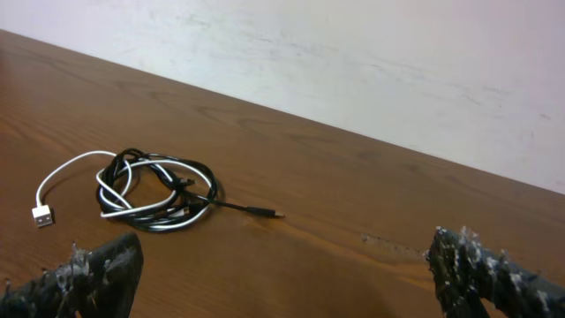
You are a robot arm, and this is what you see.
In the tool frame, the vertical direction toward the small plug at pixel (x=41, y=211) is down.
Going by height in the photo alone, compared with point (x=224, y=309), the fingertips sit higher.
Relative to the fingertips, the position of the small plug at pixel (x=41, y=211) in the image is higher.
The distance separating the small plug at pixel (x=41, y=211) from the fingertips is 31.0 centimeters.
